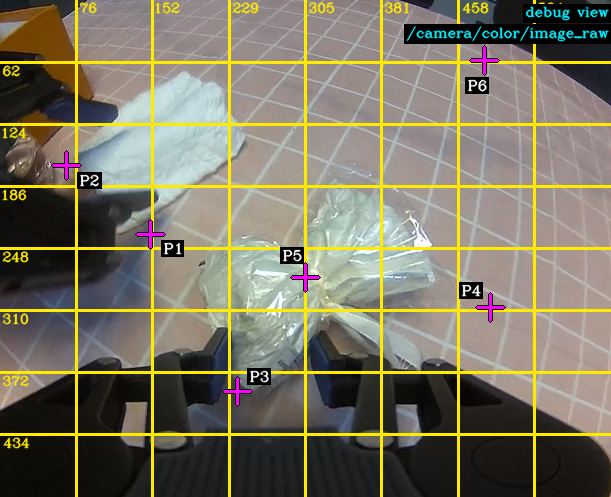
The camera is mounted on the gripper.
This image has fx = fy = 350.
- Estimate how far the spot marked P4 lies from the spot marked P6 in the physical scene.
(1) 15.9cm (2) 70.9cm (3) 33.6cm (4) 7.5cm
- 3
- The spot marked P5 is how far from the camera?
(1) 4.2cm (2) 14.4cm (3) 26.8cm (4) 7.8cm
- 2
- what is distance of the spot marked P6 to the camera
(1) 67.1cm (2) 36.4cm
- 2
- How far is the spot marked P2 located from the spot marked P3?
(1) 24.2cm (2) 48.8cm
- 1
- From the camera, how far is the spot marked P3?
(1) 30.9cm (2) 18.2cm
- 2
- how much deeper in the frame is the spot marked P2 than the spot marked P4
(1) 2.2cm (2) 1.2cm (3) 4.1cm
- 3
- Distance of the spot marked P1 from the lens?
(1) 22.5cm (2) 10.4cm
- 1
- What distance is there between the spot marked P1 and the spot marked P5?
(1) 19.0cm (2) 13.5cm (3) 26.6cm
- 2
